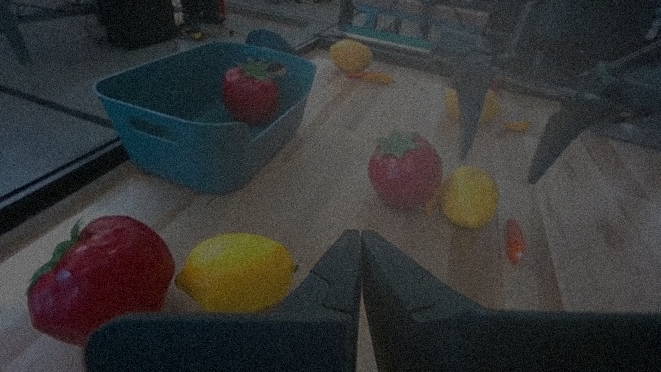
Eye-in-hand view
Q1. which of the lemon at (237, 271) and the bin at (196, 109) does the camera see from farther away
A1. the bin

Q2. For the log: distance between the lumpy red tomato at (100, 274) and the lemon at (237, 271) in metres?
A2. about 0.067 m

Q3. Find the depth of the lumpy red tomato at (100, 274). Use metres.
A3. about 0.163 m

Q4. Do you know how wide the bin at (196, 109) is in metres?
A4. about 0.207 m

